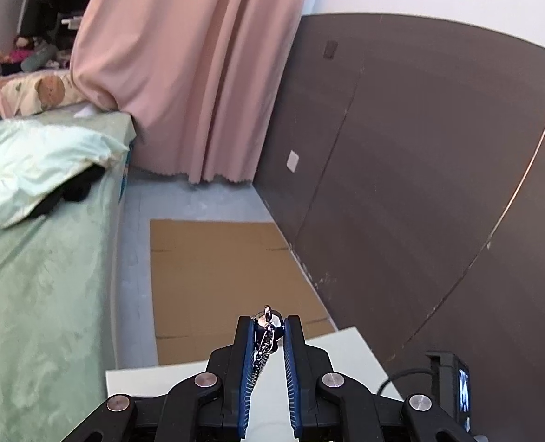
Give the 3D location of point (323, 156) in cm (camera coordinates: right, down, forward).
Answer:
(21.7, -27.7, 119.9)

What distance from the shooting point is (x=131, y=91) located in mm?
1199

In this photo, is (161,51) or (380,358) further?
(161,51)

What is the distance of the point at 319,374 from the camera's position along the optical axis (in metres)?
0.08

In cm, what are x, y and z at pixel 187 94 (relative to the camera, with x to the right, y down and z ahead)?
(-43.1, -66.5, 133.4)

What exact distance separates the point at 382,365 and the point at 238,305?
0.56 metres

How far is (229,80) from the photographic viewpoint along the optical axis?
134.8 centimetres

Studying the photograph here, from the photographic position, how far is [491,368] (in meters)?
0.47

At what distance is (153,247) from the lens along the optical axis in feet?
3.78

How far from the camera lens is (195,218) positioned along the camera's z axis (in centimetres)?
142.1

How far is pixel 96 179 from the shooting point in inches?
25.99

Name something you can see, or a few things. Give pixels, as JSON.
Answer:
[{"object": "silver chain", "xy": [265, 346]}]

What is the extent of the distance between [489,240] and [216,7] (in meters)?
1.47

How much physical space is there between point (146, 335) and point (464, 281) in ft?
3.09

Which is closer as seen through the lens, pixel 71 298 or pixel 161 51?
pixel 71 298

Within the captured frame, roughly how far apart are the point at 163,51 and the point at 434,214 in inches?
52.91

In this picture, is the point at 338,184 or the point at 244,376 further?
the point at 338,184

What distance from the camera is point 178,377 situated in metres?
0.33
